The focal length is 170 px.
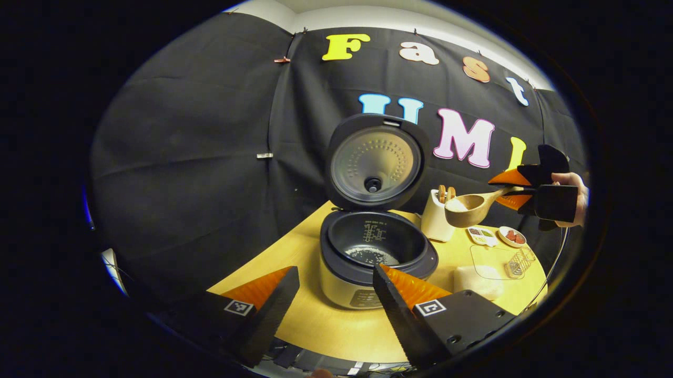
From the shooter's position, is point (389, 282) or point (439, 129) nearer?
point (389, 282)

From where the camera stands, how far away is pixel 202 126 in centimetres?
47.2

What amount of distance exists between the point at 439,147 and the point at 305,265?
0.838 meters

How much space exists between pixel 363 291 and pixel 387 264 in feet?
0.568

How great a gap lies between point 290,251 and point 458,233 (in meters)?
0.698

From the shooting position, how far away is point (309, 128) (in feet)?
2.915

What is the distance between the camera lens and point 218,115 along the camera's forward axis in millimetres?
531

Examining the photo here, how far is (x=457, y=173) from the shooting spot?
71.7 centimetres

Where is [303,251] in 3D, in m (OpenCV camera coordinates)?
(-0.105, 0.206, 0.478)

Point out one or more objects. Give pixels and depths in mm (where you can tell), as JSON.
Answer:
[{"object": "wooden spoon", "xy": [470, 208]}, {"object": "open rice cooker", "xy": [376, 252], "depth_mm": 413}]

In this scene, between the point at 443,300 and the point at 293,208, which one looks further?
the point at 293,208

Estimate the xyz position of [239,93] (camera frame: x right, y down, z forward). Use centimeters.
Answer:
(-48.2, -55.3, 58.4)

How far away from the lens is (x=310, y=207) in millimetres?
1008

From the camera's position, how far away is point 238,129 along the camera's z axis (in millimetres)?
674

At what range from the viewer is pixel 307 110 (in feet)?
2.789

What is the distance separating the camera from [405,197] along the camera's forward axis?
0.413 metres

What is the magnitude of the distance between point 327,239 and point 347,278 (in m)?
0.105
